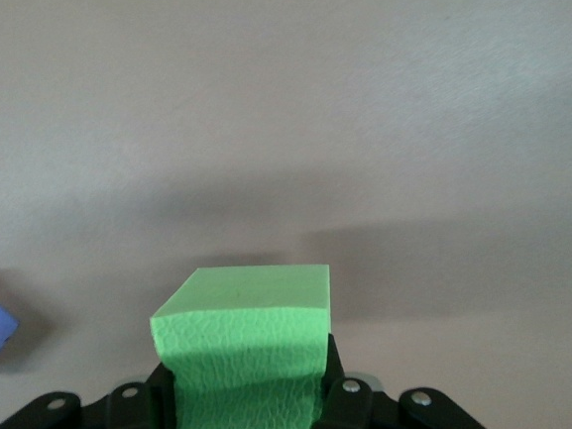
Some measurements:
<question>Which is farther away in this picture, the spot at pixel [427, 391] or the spot at pixel [64, 182]?</question>
<answer>spot at pixel [64, 182]</answer>
<question>For this image, is the spot at pixel [543, 287] less than 5 inches away from the camera? Write 1 for yes and 0 for no.</question>
<answer>0</answer>
<question>Please tell me the depth of the spot at pixel [102, 32] as seen from the camera. Give it in inches. Just the number.</question>
<answer>9.3</answer>
<question>I want to know how far the spot at pixel [64, 182] is from the spot at pixel [427, 391]. Give it in inches. Just the number.</question>
<answer>9.9</answer>
<question>Give me the depth of the spot at pixel [517, 175]. Give it in inches. Just the number.</question>
<answer>8.9</answer>
